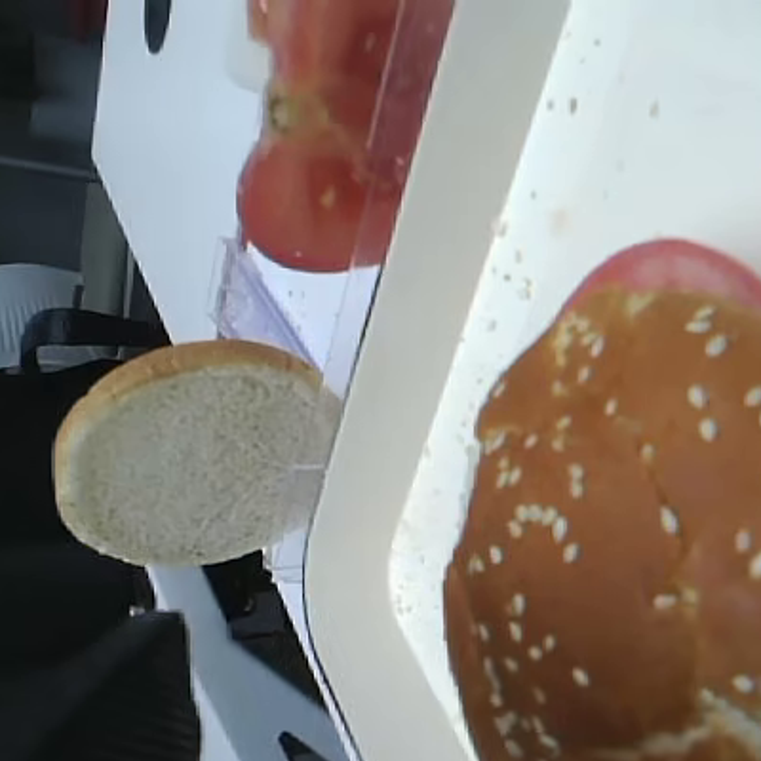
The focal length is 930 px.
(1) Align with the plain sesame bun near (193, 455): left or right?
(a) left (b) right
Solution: (a)
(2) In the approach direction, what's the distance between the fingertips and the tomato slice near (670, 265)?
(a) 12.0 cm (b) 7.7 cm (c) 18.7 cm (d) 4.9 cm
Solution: (d)
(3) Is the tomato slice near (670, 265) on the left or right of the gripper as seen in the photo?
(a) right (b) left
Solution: (a)
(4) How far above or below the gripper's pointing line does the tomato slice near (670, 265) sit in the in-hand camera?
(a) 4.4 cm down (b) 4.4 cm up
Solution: (b)
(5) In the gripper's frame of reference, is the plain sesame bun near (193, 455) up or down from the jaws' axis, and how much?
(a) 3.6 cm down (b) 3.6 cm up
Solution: (a)
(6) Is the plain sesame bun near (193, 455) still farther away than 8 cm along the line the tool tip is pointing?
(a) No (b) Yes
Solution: (b)
